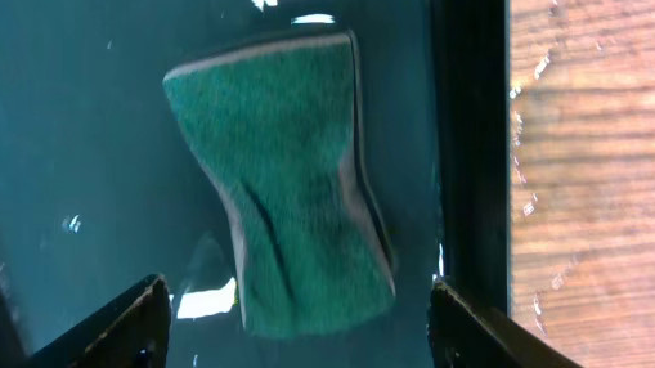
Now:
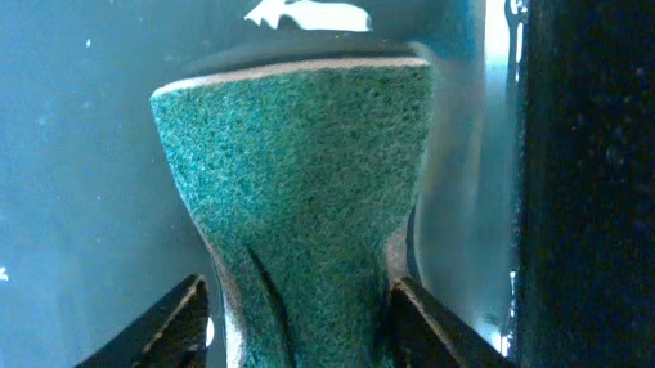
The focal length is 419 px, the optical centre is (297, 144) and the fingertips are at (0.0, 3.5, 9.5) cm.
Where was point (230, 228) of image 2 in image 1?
[226, 166]
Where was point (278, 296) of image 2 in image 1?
[263, 209]
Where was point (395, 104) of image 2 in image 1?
[326, 72]
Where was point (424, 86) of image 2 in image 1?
[344, 58]
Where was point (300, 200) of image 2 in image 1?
[270, 142]
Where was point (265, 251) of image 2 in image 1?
[251, 179]
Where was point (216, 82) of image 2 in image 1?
[205, 67]
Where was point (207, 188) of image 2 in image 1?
[207, 141]
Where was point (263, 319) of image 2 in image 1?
[255, 227]
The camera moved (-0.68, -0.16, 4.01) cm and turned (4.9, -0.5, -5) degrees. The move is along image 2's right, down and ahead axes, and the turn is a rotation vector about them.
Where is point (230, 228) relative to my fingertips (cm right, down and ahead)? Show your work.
Match in image 1: (226, 166)
Lens distortion: small
Corrected for the turn = (226, 166) rotated by (-4.9, 0.5, 5) degrees = (226, 196)
Disparity in y = 196 - 228 = -32 px
Pixels from centre = 196 - 144 = 52 px
Depth = (focal length * move down - pixels from centre * move ahead) / disparity = (419 * (-0.16) - 52 * 4.01) / (-32) = (-67.04 - 208.52) / (-32) = -275.56 / (-32) = 8.6 cm
Right of the camera = (x - centre x) * depth / focal length = (230 - 297) * 8.6 / 419 = -1.4 cm
Down from the camera = (y - centre y) * depth / focal length = (228 - 144) * 8.6 / 419 = 1.7 cm
From the fingertips = (right, down, depth) - fingertips = (-1.4, 1.7, 8.6) - (0.0, 3.5, 9.5) = (-1.4, -1.8, -0.9) cm
Is that point where the fingertips would close? no
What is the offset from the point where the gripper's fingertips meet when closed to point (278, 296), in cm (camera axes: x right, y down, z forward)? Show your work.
Match in image 1: (263, 209)
Lens distortion: small
Corrected for the turn = (263, 209) rotated by (-4.9, 0.5, 5) degrees = (259, 243)
Disparity in y = 243 - 296 = -53 px
Pixels from centre = 243 - 144 = 99 px
Depth = (focal length * move down - pixels from centre * move ahead) / disparity = (419 * (-0.16) - 99 * 4.01) / (-53) = (-67.04 - 396.99) / (-53) = -464.03 / (-53) = 8.8 cm
Right of the camera = (x - centre x) * depth / focal length = (278 - 297) * 8.8 / 419 = -0.4 cm
Down from the camera = (y - centre y) * depth / focal length = (296 - 144) * 8.8 / 419 = 3.2 cm
From the fingertips = (right, down, depth) - fingertips = (-0.4, 3.2, 8.8) - (0.0, 3.5, 9.5) = (-0.4, -0.3, -0.7) cm
Is that point where the fingertips would close? yes
